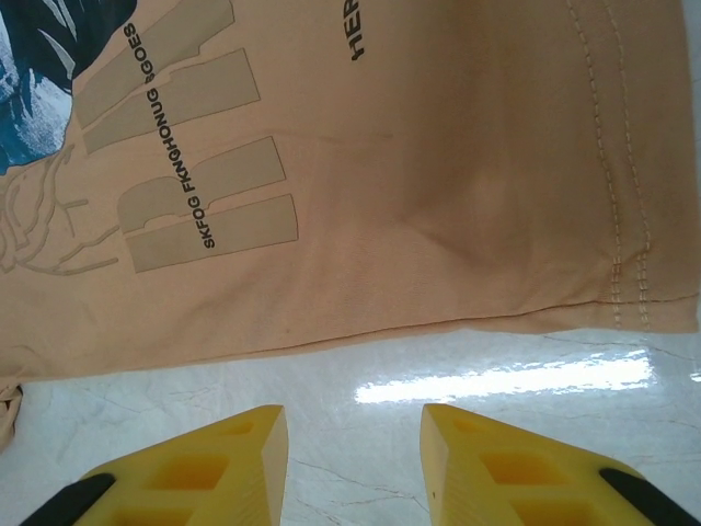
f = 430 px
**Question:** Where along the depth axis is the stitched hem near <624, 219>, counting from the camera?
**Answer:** 0.112 m

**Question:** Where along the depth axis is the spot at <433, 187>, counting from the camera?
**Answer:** 0.131 m

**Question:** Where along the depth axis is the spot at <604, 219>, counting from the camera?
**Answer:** 0.114 m

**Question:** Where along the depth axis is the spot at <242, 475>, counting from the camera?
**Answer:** 0.063 m

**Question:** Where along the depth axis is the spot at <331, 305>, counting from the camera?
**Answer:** 0.161 m

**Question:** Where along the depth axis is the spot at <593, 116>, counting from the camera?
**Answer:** 0.108 m

